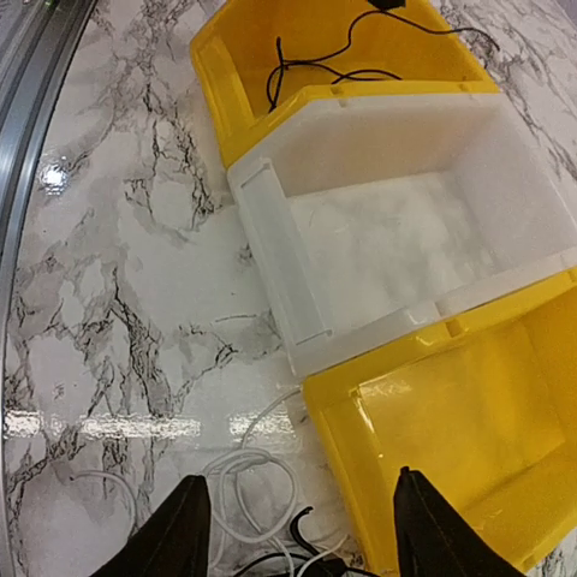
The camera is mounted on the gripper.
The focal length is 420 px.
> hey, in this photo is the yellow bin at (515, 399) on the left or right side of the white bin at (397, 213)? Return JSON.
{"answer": "right"}
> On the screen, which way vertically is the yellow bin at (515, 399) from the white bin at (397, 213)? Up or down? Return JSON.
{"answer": "down"}
